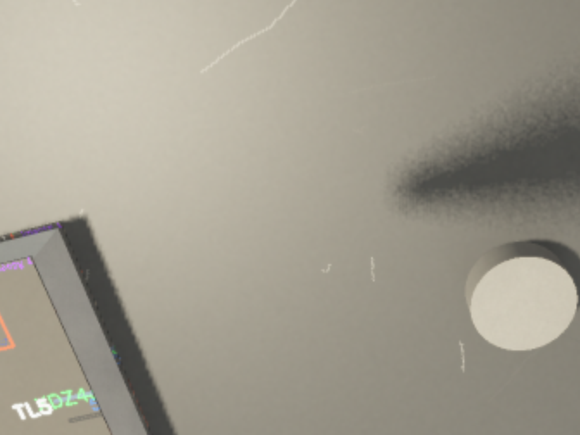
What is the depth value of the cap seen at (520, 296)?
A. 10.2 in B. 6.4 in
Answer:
A. 10.2 in
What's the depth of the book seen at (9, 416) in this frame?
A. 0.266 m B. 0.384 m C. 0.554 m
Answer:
A. 0.266 m
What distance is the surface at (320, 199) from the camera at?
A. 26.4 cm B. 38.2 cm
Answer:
A. 26.4 cm
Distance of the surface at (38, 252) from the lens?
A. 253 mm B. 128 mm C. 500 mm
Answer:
A. 253 mm
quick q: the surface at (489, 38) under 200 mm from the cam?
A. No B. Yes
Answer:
A. No
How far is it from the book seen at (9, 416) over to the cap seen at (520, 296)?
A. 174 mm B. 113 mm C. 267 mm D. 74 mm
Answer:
A. 174 mm
